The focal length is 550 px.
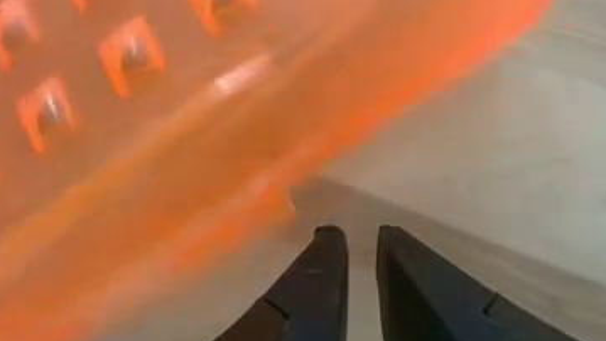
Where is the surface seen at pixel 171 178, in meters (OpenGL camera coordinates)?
(-0.032, -0.002, -0.134)

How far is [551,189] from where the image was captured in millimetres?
129

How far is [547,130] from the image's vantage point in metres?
0.130

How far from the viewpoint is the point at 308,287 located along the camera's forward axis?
0.079 meters

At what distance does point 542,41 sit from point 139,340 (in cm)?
12.9

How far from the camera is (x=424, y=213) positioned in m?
0.136

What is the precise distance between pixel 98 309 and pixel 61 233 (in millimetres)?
23

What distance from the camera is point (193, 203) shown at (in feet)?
0.452

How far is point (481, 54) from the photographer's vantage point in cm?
13.3

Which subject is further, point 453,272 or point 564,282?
point 564,282

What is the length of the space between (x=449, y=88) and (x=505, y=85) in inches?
0.53

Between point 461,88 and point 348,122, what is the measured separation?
2.9 cm

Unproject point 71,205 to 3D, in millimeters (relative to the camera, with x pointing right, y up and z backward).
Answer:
(-56, -8, -134)

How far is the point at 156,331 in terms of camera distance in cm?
14.8

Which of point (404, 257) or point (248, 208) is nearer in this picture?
point (404, 257)

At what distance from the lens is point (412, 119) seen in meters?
0.137

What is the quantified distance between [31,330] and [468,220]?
114mm

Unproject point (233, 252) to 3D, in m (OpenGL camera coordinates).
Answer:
(-0.018, -0.021, -0.145)

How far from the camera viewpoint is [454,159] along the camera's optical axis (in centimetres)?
13.5

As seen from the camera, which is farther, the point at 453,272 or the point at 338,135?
the point at 338,135

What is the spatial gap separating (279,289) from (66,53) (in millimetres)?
88
